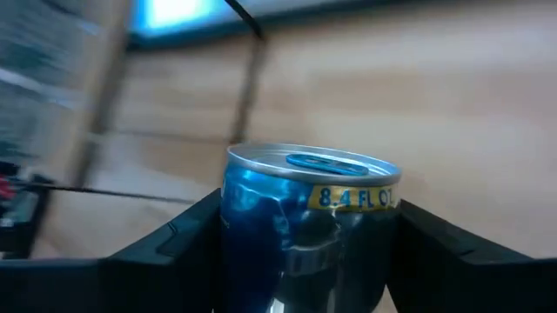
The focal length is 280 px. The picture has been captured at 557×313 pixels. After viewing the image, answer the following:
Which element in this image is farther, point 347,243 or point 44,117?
point 44,117

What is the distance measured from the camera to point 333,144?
0.252m

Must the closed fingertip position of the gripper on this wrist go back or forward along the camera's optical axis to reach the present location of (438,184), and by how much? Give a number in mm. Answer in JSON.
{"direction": "forward", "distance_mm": 91}

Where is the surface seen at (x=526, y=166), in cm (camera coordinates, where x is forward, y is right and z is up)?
(17.6, 15.6, -0.7)

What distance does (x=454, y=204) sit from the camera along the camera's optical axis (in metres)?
0.192

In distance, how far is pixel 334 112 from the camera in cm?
25.8

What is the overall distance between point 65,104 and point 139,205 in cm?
20.2

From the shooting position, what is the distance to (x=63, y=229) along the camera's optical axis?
0.491 metres

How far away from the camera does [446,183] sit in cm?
19.8

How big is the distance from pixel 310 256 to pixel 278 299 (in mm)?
14

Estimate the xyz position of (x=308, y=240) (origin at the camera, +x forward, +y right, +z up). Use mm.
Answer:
(67, 7, -20)

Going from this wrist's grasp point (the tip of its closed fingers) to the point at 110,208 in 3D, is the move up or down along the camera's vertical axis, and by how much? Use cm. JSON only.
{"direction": "down", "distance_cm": 6.1}

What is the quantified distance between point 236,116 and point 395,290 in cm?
26.6

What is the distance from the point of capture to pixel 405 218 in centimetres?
8.0

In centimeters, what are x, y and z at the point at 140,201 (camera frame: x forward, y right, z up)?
(38.6, -18.7, -6.3)

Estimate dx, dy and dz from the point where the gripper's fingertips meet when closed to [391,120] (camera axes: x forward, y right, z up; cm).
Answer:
(12.0, 8.1, 4.7)

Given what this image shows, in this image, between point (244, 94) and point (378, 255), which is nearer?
point (378, 255)

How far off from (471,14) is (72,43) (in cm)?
29.9

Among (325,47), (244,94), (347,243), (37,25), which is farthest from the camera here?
(244,94)

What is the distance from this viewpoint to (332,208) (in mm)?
67

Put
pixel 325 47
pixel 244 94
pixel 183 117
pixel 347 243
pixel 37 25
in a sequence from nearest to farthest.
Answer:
pixel 347 243
pixel 37 25
pixel 325 47
pixel 244 94
pixel 183 117

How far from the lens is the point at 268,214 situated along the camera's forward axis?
0.224 feet

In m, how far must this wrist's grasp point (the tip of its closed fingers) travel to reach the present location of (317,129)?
0.162

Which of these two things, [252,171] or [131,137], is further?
[131,137]

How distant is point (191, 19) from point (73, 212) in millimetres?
381

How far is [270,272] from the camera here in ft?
0.228

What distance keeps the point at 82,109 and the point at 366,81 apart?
0.225m
